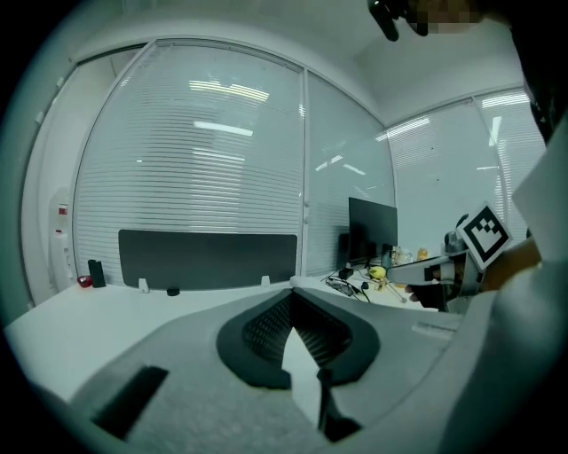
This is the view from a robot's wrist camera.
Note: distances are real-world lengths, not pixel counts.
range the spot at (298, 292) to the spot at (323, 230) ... 0.705 meters
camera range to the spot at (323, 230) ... 0.771 meters
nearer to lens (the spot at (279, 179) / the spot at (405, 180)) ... The spot at (279, 179)
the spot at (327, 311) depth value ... 0.067 meters
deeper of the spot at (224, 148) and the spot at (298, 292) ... The spot at (224, 148)
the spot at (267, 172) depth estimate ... 0.611 meters
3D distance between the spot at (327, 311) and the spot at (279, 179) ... 0.634 meters
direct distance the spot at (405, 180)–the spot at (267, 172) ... 1.488 meters
